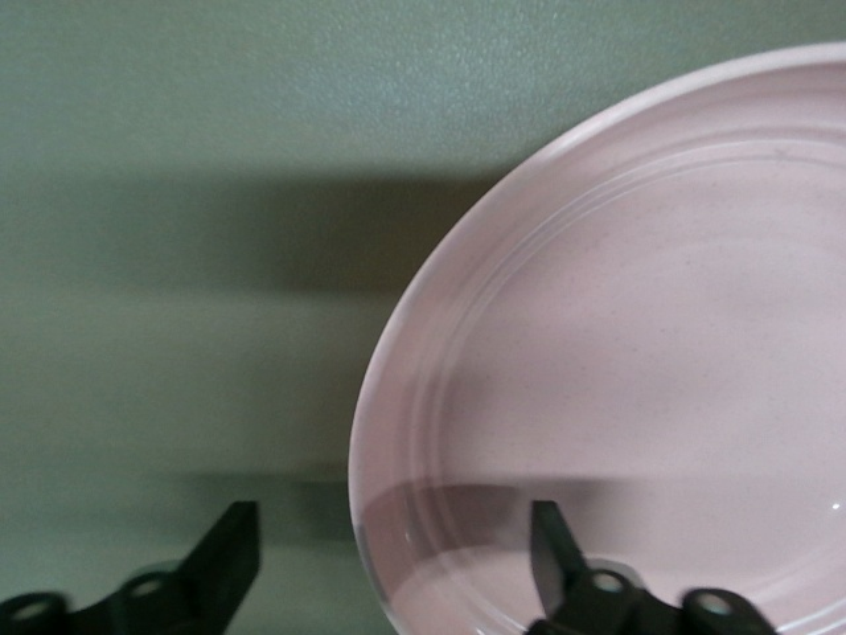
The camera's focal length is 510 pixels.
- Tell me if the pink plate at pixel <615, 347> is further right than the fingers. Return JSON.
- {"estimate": true}
